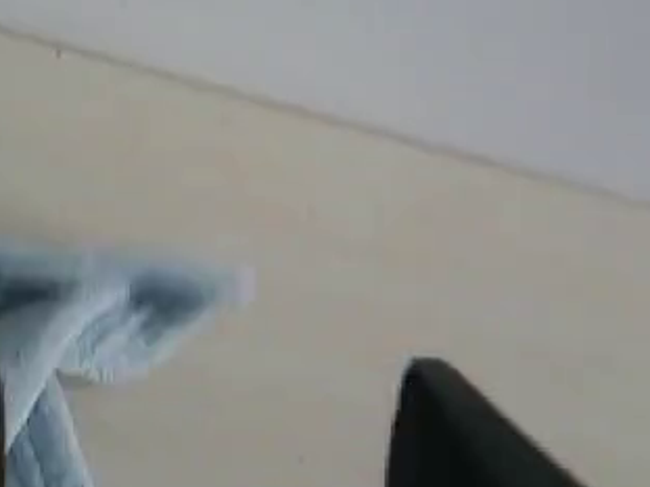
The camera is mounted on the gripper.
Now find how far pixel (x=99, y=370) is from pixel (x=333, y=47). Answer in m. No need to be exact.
0.16 metres
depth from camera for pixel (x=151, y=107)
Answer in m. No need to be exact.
0.45 metres
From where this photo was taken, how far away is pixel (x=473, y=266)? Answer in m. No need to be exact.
0.49 metres
